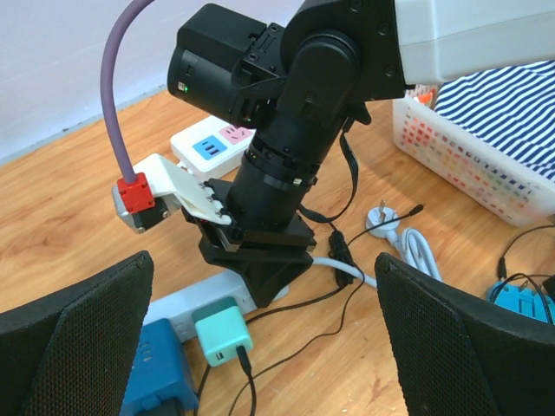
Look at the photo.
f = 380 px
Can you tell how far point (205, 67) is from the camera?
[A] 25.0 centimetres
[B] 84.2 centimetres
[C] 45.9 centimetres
[A] 25.0 centimetres
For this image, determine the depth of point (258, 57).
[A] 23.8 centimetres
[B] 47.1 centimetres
[A] 23.8 centimetres
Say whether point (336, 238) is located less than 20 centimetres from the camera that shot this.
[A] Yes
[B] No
[B] No
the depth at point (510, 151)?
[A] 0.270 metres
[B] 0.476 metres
[B] 0.476 metres
